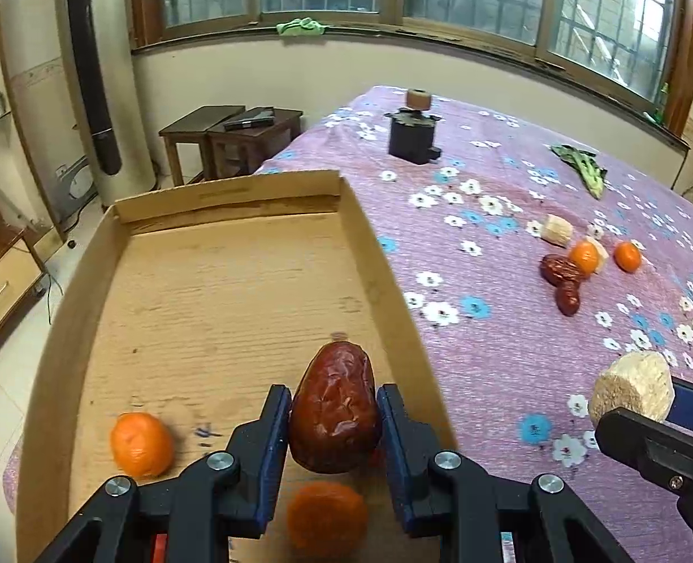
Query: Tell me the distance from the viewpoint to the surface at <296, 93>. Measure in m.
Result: 1.396 meters
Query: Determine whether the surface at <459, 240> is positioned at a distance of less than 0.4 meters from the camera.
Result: yes
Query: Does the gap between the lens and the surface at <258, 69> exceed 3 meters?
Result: no
